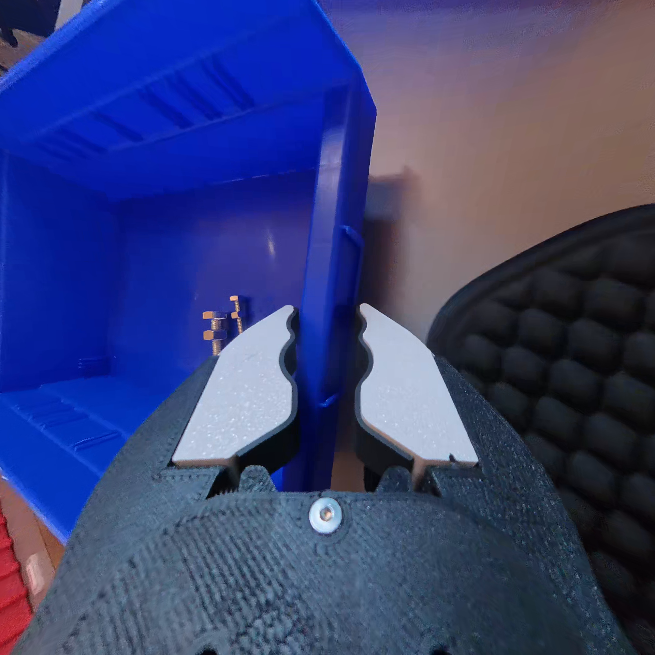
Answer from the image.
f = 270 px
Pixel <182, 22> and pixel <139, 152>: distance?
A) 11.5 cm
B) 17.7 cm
A)
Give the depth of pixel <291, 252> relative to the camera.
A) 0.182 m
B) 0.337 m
A)
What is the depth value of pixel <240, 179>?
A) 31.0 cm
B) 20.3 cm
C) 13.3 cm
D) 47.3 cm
B)
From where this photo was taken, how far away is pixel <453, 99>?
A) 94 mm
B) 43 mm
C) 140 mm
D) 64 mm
C)
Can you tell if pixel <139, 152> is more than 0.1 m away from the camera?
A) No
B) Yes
B)
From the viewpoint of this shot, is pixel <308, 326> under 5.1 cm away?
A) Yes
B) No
B)
